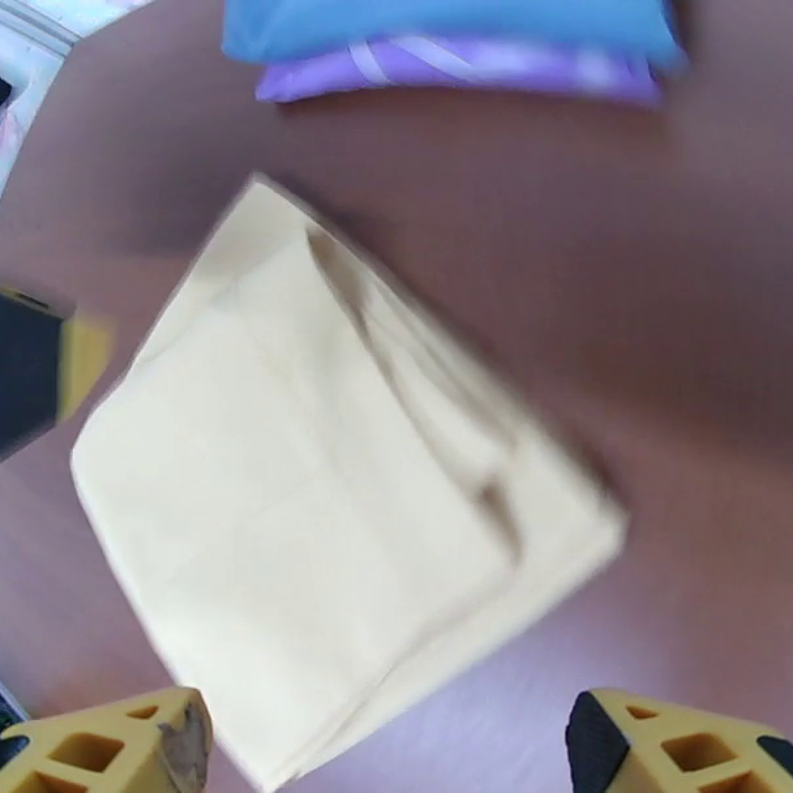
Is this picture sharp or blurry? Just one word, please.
Blurry
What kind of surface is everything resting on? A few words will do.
A brown tabletop
Distance and direction, both horizontal and vertical, from the gripper's aim to the purple garment seen at (x=458, y=68)? Roughly is fine.
22 millimeters right; 140 millimeters up.
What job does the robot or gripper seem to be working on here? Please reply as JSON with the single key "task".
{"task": "folding or stacking cloth items"}
How far is the blue garment seen at (x=445, y=20) beyond where the jaws currently end, along the gripper axis? Roughly is fine.
207 millimeters.
How far does the TCP still need to travel forward to reach the level of the tan garment seen at (x=314, y=522)? Roughly is fine.
135 millimeters.
